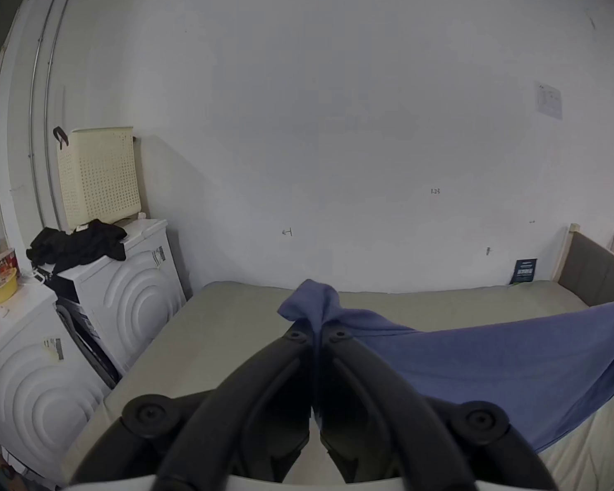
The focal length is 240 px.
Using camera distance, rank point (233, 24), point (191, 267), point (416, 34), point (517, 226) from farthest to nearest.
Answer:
point (191, 267), point (517, 226), point (233, 24), point (416, 34)

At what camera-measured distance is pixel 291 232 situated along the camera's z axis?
1.04 m

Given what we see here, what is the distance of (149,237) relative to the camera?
896 millimetres

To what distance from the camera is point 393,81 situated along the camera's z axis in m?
0.71

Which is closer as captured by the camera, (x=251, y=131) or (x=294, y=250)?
(x=251, y=131)

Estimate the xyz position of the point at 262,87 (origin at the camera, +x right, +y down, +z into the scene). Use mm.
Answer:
(-193, -640, 806)

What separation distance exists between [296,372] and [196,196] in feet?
3.76

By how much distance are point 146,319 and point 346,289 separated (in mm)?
936

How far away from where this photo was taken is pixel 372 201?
925 mm

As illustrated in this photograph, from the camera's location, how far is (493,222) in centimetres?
85.7

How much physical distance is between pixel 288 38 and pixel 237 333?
46.51 inches

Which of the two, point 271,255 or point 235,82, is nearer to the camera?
point 235,82

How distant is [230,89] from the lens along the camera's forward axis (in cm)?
82.5

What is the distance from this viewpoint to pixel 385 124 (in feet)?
2.60

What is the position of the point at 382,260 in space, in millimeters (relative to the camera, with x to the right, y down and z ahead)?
(336, 71, 1020)

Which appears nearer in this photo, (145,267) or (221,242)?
(145,267)

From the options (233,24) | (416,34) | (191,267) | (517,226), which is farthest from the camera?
(191,267)

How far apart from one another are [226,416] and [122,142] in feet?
4.21

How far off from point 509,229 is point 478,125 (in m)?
0.53

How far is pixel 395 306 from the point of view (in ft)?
3.02

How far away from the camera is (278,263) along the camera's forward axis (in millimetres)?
1115

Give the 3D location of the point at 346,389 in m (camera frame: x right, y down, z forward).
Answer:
(0.013, 0.050, 0.072)

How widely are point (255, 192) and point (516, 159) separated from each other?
1208mm
